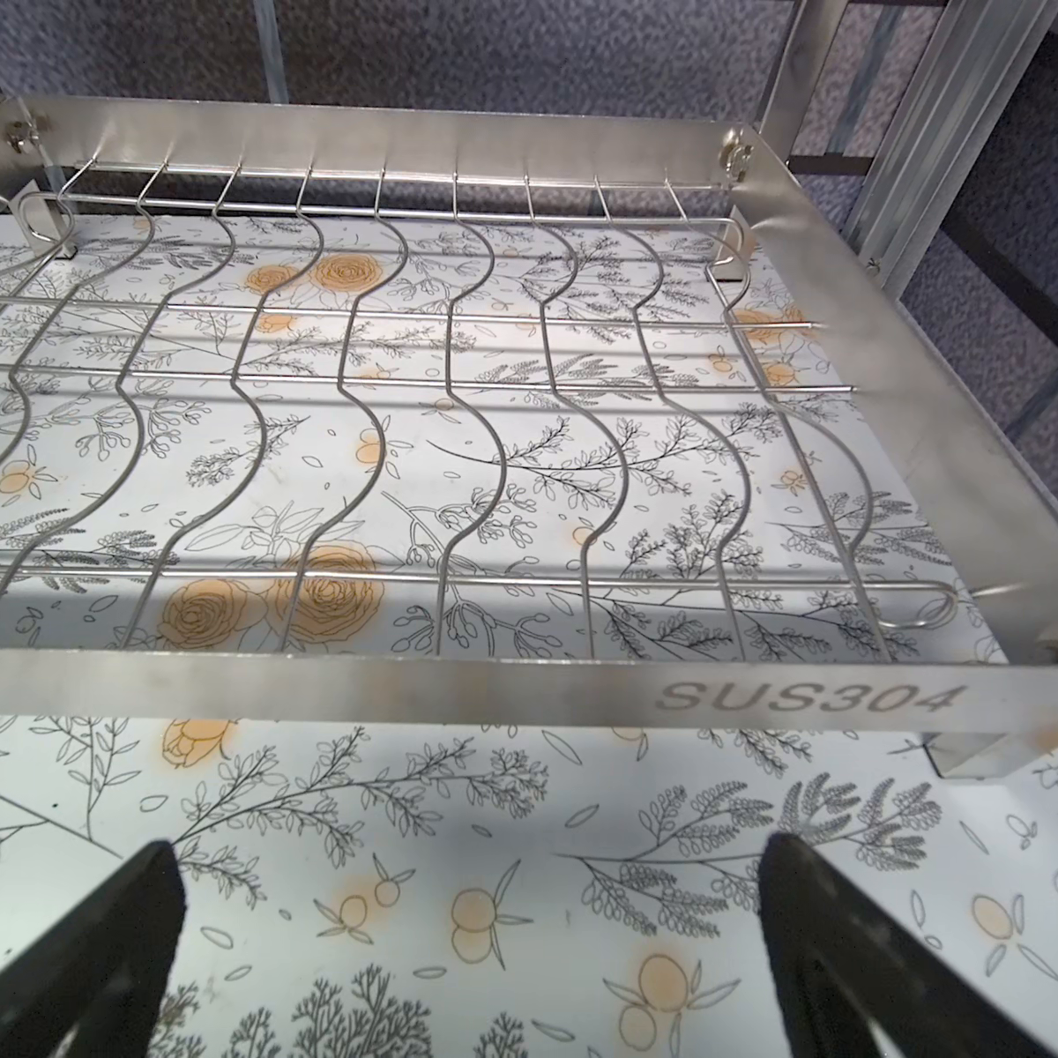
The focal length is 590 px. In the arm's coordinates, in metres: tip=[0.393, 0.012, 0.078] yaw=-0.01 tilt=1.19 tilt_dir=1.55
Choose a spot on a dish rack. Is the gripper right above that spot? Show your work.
Dish rack: pixel (813, 696)
Going straight down, the gripper lands at: (464, 949)
Error right in the picture: about 0.079 m
Error up in the picture: about 0.039 m
Picture right, in the arm's axes = (cos(yaw), sin(yaw)) = (cos(-0.01), sin(-0.01)) = (1.000, -0.010)
Picture up, in the arm's axes = (-sin(yaw), cos(yaw)) = (0.010, 1.000)
Move = error right * picture right + error up * picture up = 0.079 * (1.000, -0.010) + 0.039 * (0.010, 1.000) = (0.079, 0.038) m
Target = tip + move = (0.393, 0.012) + (0.079, 0.038) = (0.472, 0.050) m
Distance to move = sqrt(0.079^2 + 0.038^2) = 0.088 m
Lined up (within 0.02 m)? 0.088 >= 0.02, so no
